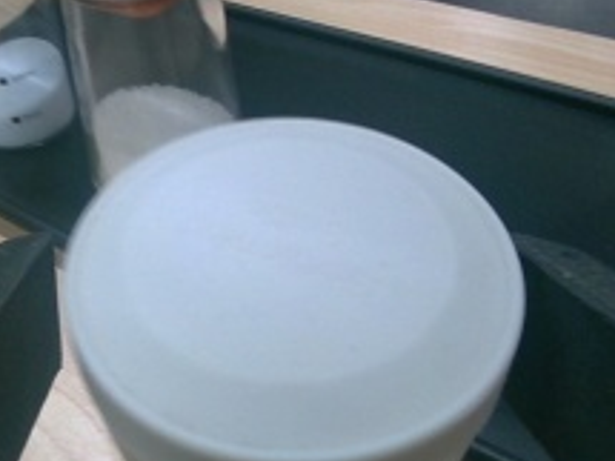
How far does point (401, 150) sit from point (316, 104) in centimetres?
22.8

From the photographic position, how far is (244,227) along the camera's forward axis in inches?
3.30

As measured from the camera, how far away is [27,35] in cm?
25.6

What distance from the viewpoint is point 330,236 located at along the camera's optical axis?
0.273 feet

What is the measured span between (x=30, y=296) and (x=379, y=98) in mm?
263

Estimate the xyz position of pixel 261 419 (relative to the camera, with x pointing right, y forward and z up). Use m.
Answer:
(-0.005, 0.065, -0.020)

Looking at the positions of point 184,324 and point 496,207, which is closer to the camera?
point 184,324

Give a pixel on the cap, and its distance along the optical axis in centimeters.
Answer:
[296, 276], 7.8 centimeters

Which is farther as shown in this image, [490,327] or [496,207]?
[496,207]

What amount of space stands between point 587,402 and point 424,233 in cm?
2.8

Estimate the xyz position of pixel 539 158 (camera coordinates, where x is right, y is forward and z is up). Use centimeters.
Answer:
(10.2, 29.7, 3.2)

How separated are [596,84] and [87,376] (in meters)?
0.35

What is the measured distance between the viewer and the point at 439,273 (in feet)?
0.26

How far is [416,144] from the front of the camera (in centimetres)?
29.9

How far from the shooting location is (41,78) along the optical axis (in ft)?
0.89

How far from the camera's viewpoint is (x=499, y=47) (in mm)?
383

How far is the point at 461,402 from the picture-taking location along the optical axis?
0.07m

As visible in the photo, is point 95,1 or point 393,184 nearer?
point 393,184
